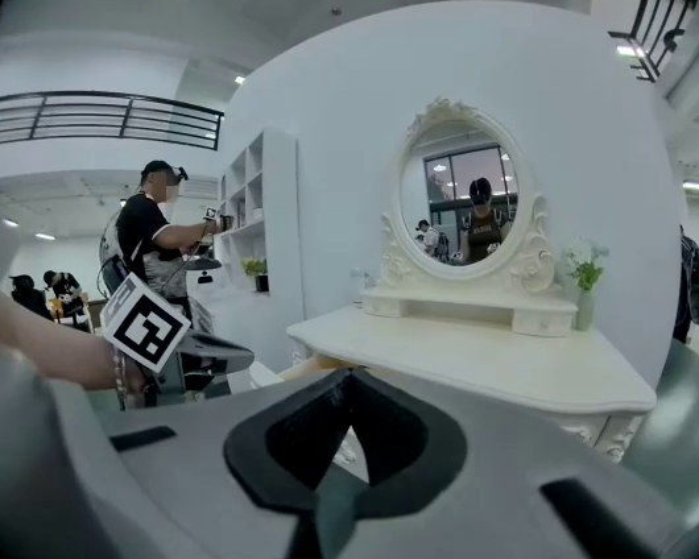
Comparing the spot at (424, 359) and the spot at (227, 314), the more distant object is the spot at (227, 314).
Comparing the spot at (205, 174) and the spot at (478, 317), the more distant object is the spot at (205, 174).
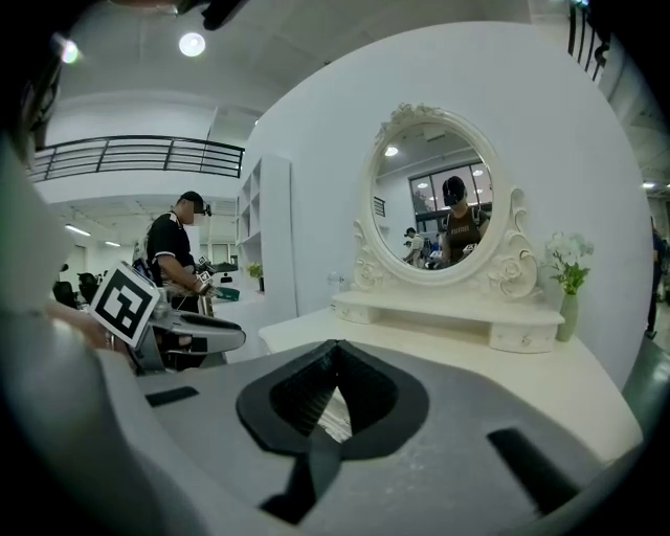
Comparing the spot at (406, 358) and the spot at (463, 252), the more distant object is the spot at (463, 252).
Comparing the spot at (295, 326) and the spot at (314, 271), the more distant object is the spot at (314, 271).
